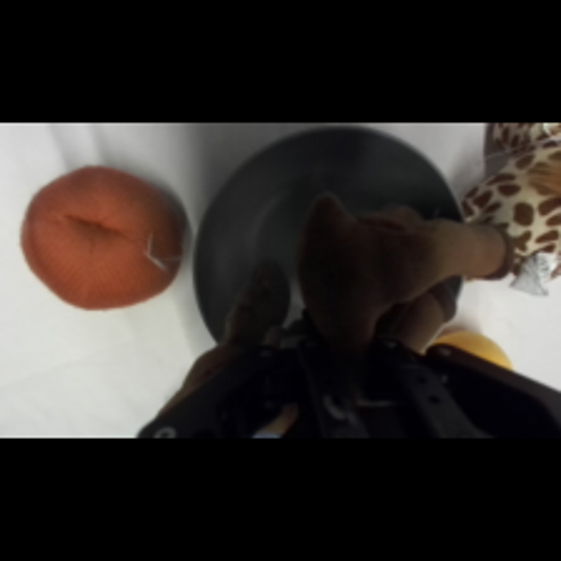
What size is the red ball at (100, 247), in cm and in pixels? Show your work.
Actual span: about 8.2 cm
Edge pixels: (81, 305), (124, 175)
Span in pixels = sqrt((124 - 81)^2 + (305 - 175)^2) = 137 px
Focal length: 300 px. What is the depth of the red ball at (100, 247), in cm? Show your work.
Depth = focal length * actual span / span in pixels = 300 * 8.2 / 137 = 18.0 cm
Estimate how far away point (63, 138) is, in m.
0.206
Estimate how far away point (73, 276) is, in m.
0.170
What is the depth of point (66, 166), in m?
0.211
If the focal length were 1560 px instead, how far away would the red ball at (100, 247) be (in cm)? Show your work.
Depth = focal length * actual span / span in pixels = 1560 * 8.2 / 137 = 93.4 cm
